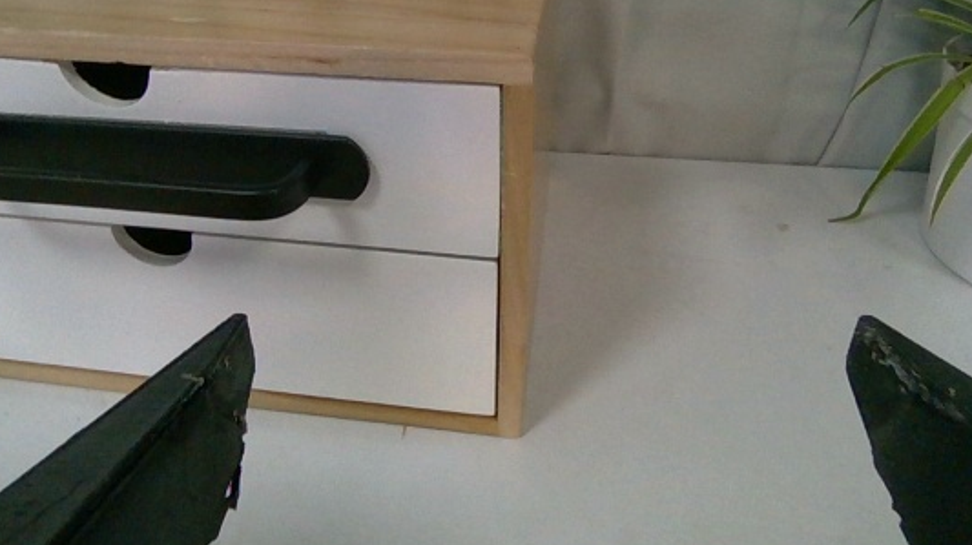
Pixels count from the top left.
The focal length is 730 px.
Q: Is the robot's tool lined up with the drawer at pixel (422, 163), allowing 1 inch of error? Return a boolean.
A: false
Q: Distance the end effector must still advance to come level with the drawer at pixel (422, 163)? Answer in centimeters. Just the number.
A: 17.0
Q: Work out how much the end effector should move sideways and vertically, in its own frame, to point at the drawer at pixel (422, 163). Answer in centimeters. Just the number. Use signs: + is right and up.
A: -3.0, -7.0
